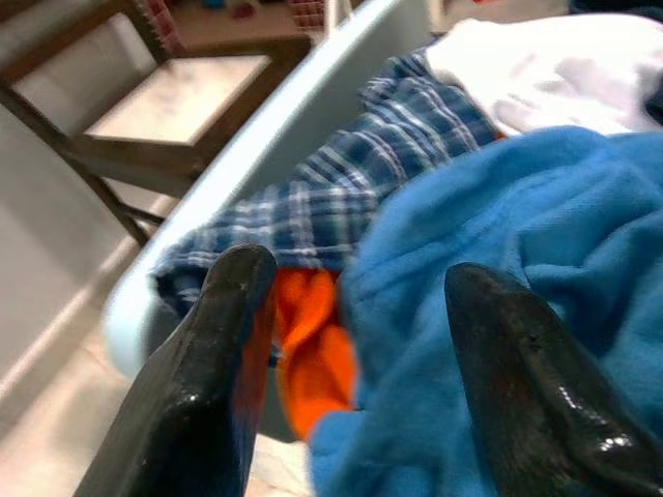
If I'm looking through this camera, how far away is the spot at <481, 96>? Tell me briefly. About 18.8 cm from the camera.
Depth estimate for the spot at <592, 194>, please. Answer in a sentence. Its depth is about 10.4 cm.
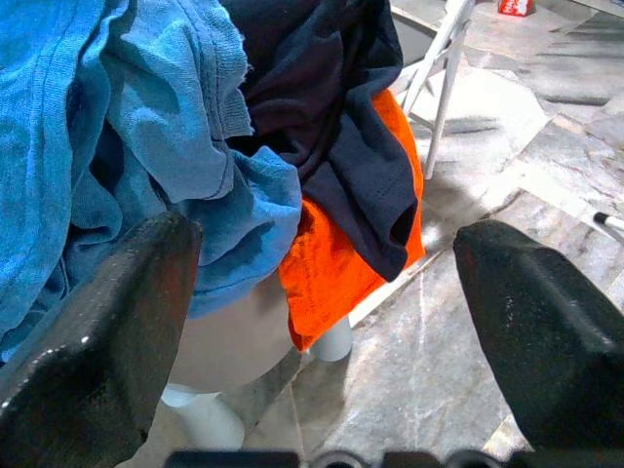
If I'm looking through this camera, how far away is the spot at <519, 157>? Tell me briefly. About 110.2 cm from the camera.
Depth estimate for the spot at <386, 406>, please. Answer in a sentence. Its depth is about 70.5 cm.
